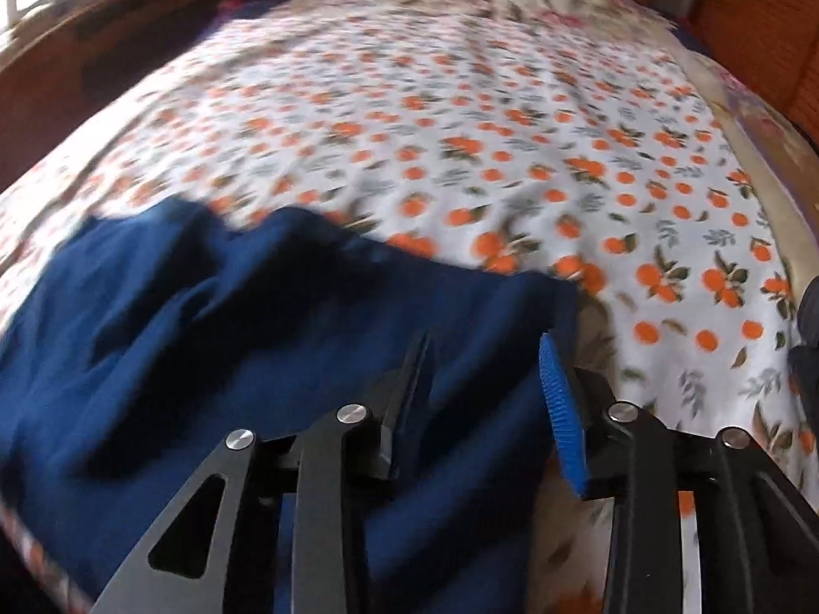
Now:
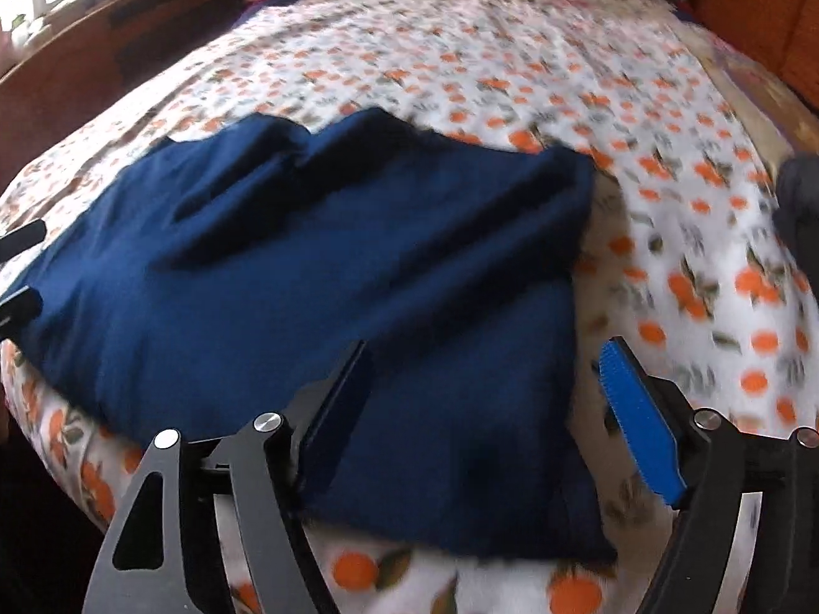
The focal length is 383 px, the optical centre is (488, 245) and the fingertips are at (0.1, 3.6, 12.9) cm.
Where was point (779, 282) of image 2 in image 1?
[784, 453]
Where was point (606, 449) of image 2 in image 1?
out of view
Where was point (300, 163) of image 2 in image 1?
[202, 315]
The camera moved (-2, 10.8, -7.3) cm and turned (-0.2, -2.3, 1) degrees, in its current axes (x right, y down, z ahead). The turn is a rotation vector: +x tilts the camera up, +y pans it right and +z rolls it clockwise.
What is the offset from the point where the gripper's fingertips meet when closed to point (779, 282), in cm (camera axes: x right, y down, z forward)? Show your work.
Match in image 1: (784, 453)
Lens distortion: too large to triangulate
Depth by eye ≈ 23.5 cm
Right of the camera ≈ 22.9 cm
Down from the camera ≈ 2.9 cm
Offset = (right, down, depth) - fingertips = (22.9, 2.9, 23.5) - (0.1, 3.6, 12.9) = (22.8, -0.7, 10.6) cm
Between the fingers? no
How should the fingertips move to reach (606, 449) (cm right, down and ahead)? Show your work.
Match in image 1: out of view, so can't triangulate
Depth by eye ≈ 15.4 cm
Right of the camera ≈ 5.5 cm
Down from the camera ≈ 9.5 cm
Offset = (right, down, depth) - fingertips = (5.5, 9.5, 15.4) - (0.1, 3.6, 12.9) = (5.4, 5.9, 2.5) cm
Between the fingers? no
